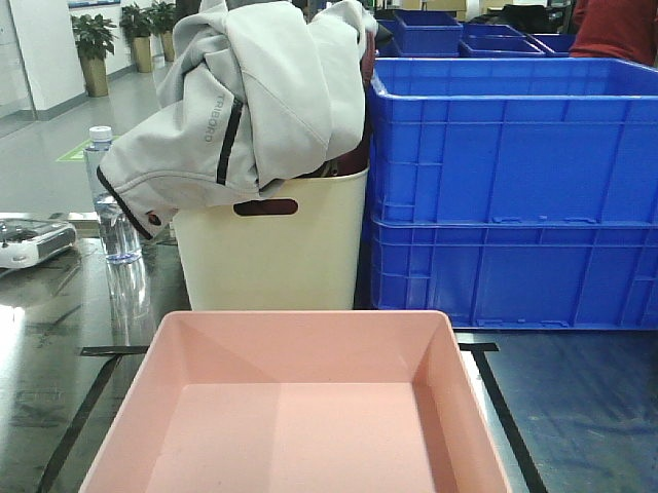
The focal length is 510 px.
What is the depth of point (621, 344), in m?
0.696
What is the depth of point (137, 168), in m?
0.500
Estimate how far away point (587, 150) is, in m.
0.603
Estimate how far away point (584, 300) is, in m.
0.693
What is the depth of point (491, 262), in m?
0.669
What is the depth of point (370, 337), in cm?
58.9
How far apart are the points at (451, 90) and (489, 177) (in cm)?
30.4
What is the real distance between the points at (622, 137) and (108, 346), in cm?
70.5
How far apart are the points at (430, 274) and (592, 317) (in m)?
0.242
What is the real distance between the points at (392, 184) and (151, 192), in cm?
28.1
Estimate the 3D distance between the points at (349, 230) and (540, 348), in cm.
31.0
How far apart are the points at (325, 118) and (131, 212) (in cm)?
21.8
